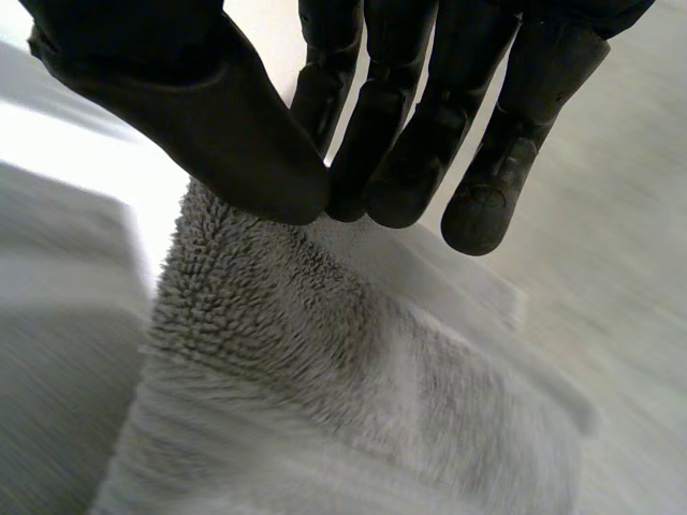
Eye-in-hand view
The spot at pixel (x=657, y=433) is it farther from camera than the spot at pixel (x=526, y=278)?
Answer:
No
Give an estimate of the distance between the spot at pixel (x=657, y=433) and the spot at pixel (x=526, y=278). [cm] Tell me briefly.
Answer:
Looks like 23.2 centimetres.
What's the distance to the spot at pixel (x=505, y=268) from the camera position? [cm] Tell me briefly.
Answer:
About 61.5 centimetres.
